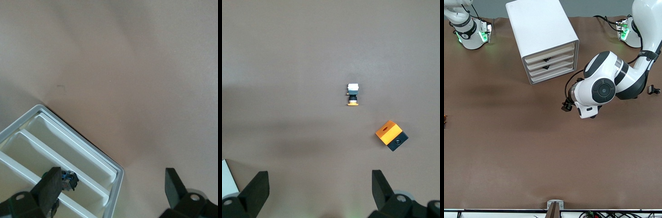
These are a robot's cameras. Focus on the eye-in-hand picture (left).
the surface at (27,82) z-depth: 437 millimeters
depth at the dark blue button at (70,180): 396 millimeters
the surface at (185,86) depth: 321 millimeters
